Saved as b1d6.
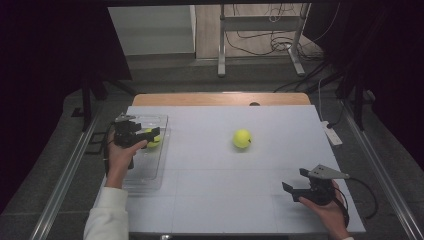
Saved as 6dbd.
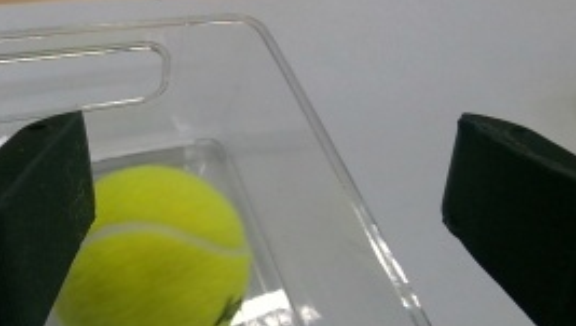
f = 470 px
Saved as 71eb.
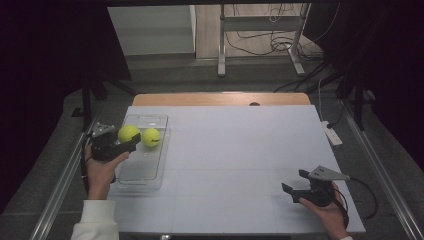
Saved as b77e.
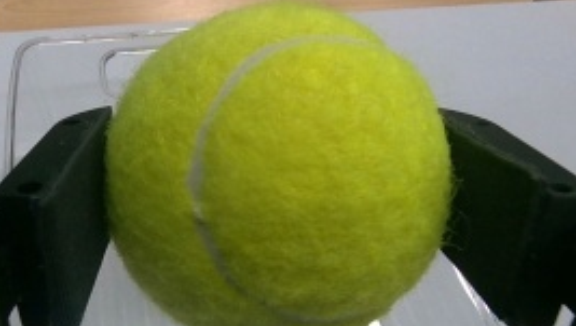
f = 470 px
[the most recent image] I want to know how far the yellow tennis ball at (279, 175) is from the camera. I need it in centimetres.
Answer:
7.9 cm
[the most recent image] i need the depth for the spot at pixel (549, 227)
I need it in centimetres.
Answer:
8.2 cm
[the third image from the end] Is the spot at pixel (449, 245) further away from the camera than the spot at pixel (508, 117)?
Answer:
no
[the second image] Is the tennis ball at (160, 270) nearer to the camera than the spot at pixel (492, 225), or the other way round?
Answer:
the spot at pixel (492, 225)
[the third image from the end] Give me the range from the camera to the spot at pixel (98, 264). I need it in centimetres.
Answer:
12.4 cm
